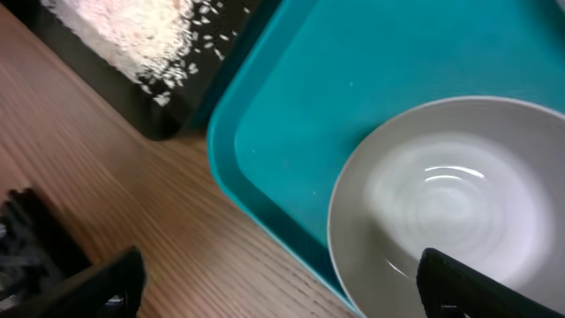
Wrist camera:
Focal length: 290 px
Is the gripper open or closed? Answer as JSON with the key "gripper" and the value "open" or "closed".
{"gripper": "open"}
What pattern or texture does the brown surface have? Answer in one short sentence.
It has a streaky wood grain pattern.
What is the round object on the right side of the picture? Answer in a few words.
A white bowl
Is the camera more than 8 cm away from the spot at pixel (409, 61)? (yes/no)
Yes.
